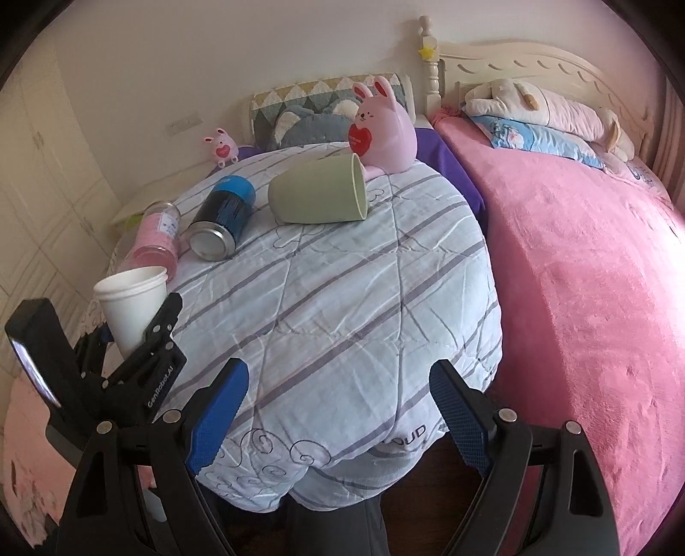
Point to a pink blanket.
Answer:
(578,278)

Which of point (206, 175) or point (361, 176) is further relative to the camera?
point (206, 175)

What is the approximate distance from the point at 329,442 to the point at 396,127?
361 millimetres

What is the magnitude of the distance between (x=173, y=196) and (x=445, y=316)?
1.364 metres

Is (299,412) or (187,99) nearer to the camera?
(299,412)

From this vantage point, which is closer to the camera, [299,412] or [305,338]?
[299,412]

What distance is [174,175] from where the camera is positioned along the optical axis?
130.9 cm

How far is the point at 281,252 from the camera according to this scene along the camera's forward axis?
28.0 centimetres

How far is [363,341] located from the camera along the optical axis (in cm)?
19.6

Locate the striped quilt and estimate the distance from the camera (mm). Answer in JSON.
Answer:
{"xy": [343, 300], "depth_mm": 223}

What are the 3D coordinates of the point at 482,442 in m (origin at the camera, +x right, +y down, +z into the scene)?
(0.044, 0.045, 0.062)

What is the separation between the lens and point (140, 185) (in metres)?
1.385

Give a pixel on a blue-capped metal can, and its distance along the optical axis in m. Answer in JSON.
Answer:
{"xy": [223, 218], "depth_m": 0.263}

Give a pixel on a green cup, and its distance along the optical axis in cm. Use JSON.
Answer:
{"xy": [319, 195], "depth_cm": 25.7}

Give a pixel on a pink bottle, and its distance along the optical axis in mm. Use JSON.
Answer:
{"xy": [156, 240], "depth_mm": 257}

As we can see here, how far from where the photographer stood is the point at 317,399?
17.4cm

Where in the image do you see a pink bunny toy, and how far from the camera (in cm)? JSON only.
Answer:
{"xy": [381, 126], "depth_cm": 29.9}

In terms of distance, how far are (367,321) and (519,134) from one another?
0.993m

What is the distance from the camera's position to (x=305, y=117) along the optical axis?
2.699 ft

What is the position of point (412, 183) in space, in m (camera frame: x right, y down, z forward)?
(0.101, -0.148, 0.325)

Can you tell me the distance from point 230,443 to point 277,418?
0.045 metres

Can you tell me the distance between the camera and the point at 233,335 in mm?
219

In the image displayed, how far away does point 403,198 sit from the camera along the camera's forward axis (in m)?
0.307
